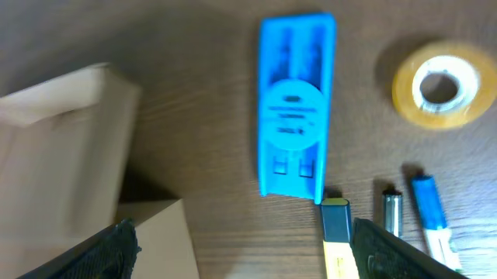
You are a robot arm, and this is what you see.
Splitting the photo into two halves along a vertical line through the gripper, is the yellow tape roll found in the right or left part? right
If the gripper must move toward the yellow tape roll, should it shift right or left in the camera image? right
